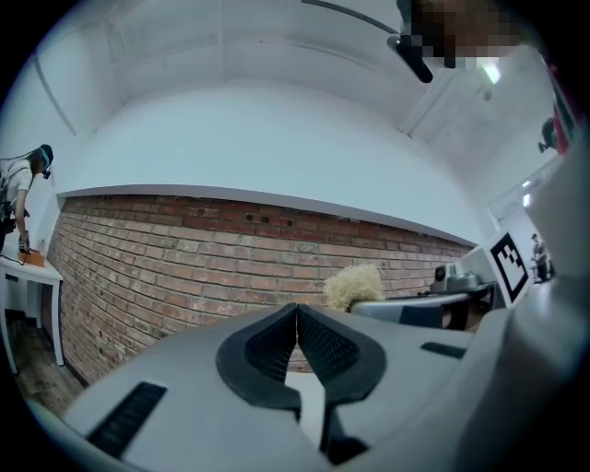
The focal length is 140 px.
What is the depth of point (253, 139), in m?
0.65
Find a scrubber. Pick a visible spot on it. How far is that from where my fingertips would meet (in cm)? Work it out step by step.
Where the fingertips would meet: at (304, 299), depth ~ 11.0 cm
Scrubber: at (353, 285), depth ~ 11.1 cm
Forward = object depth - fingertip depth = 11.1 - 11.0 = 0.1 cm
Right of the fingertips ~ 4.2 cm
Down from the fingertips ~ -1.0 cm
Total distance = sqrt(forward**2 + right**2 + down**2) = sqrt(0.1**2 + 4.2**2 + (-1.0)**2) = 4.3 cm
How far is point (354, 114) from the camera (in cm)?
108.0
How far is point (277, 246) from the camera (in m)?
0.62
